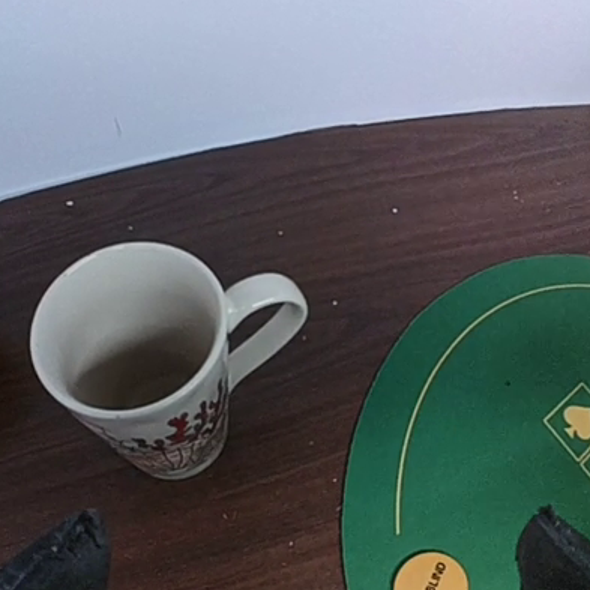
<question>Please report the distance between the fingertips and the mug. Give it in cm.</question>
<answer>20.5 cm</answer>
